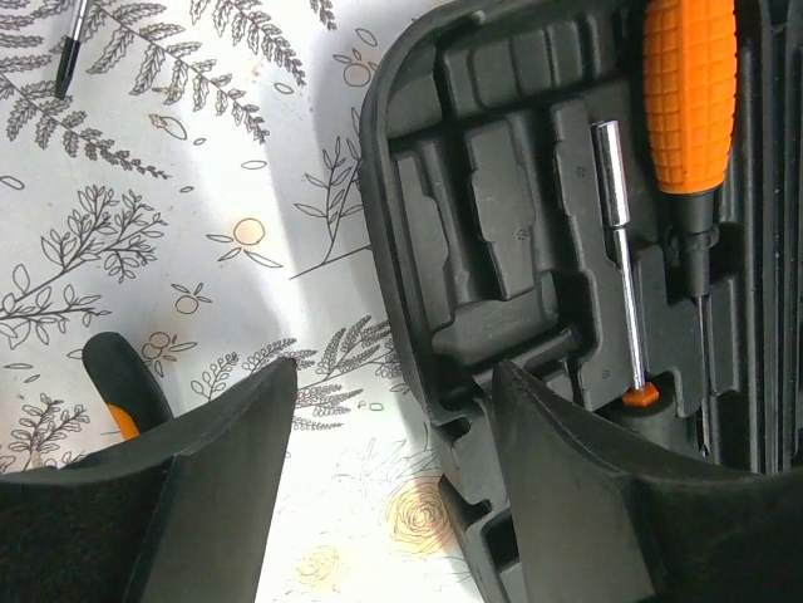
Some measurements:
The orange-handled screwdriver at (690, 34), when compared with the tool case at (499, 279) in the photo, sits on the right.
Toward the orange-handled screwdriver at (690, 34), the tool case at (499, 279) must move in the image in this vertical direction: up.
